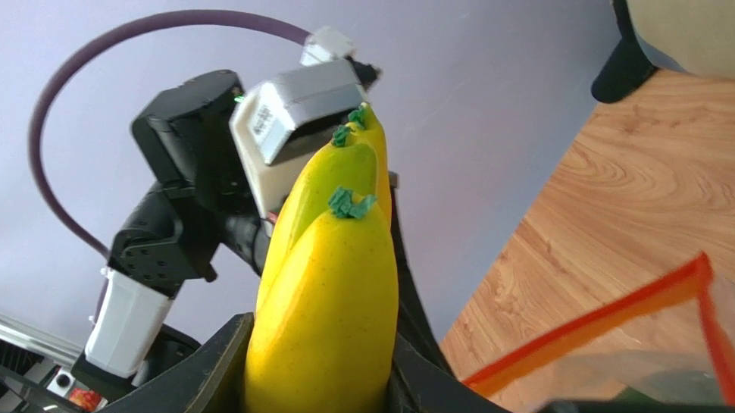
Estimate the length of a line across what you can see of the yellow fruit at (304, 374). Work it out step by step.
Real size ≈ 2.8 cm
Edges: (244, 369), (386, 382)
Size in pixels = √((386 − 244)² + (382 − 369)²) = 143 px
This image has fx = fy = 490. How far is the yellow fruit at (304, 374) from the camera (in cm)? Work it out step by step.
Distance = focal length × real size ÷ size in pixels = 490 × 2.8 ÷ 143 = 9.6 cm
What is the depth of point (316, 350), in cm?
8.9
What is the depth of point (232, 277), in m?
0.86
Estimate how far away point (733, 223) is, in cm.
39.4
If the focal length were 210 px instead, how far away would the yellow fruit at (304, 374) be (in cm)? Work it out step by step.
Distance = focal length × real size ÷ size in pixels = 210 × 2.8 ÷ 143 = 4.1 cm
